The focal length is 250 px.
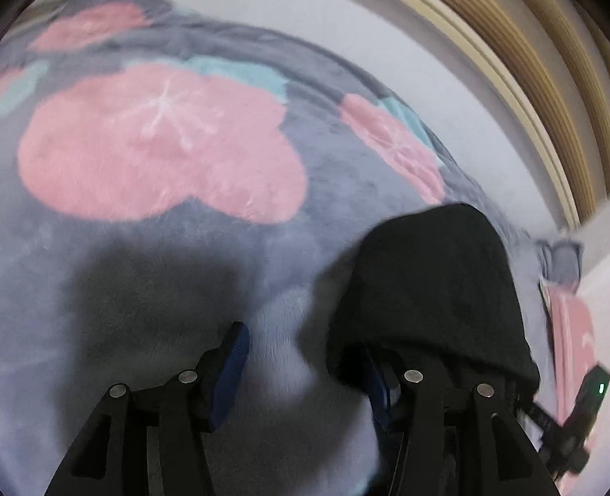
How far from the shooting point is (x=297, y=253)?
0.148m

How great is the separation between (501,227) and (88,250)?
2.225ft

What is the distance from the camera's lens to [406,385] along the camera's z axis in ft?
0.218

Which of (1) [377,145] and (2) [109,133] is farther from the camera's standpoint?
(1) [377,145]

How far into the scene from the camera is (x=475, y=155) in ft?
1.568

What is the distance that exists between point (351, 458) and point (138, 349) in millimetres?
114

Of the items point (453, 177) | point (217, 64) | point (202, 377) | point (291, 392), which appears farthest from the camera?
point (453, 177)

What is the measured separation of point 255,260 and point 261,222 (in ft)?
0.089

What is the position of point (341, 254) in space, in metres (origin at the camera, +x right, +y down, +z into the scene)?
(0.024, 0.004, 0.166)

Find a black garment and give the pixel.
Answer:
[431, 293]

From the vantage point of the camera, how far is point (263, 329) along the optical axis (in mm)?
116

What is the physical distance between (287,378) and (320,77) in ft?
1.277

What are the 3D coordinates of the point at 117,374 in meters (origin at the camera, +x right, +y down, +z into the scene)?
(-0.075, 0.049, 0.069)

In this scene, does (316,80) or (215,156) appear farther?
(316,80)

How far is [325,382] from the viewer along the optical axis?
11.5cm

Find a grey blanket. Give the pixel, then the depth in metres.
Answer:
(154,268), 0.099 metres

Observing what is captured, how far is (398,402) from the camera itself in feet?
0.213

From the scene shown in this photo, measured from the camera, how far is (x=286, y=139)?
0.202 metres

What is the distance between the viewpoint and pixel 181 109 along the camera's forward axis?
0.158m
